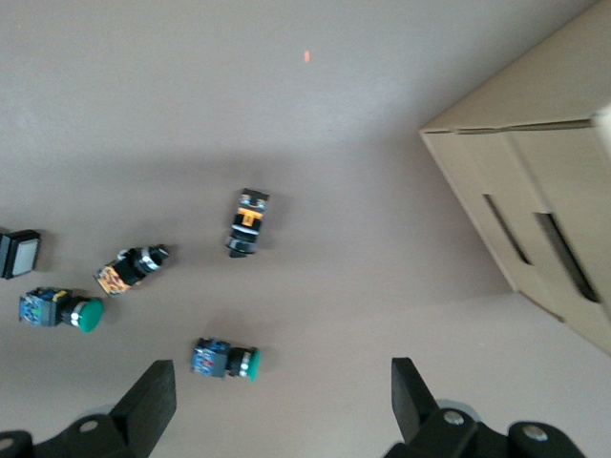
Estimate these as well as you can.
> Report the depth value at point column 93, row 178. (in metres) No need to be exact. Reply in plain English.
The camera is separated from point column 93, row 178 by 0.41 metres.
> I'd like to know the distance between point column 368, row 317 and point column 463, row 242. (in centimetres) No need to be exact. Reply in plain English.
A string stretched from point column 368, row 317 to point column 463, row 242 would measure 15 centimetres.
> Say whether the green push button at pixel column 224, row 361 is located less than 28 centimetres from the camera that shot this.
no
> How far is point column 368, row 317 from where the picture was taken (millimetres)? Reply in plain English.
The depth of point column 368, row 317 is 464 millimetres.
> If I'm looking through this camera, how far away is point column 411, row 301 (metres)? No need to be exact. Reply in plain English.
Point column 411, row 301 has a depth from the camera of 0.46 metres.
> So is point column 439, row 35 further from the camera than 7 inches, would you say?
yes
